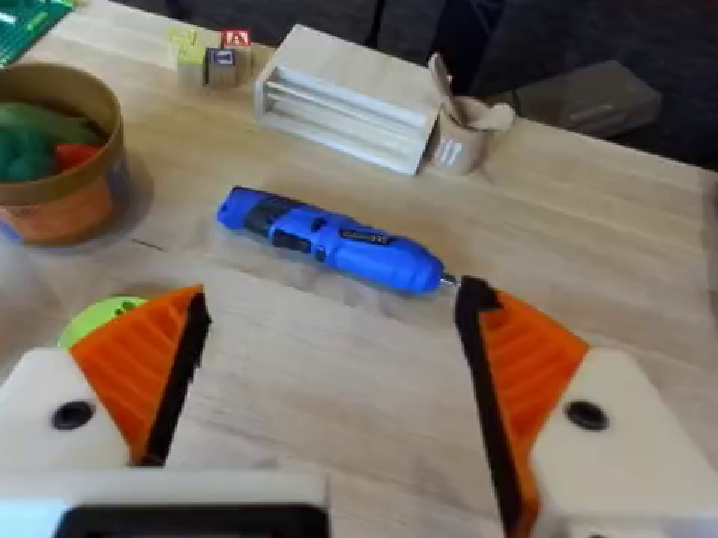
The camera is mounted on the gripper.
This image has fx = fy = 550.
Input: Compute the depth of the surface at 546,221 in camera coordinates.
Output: The camera is 57.6 cm from the surface at 546,221.
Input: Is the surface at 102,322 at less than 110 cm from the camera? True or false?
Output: true
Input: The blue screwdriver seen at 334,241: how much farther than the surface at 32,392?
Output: My estimate is 35.4 cm.
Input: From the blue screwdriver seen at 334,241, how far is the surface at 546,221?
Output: Straight line: 23.8 cm.
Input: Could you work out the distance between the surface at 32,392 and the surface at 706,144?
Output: About 212.4 cm, straight-line.
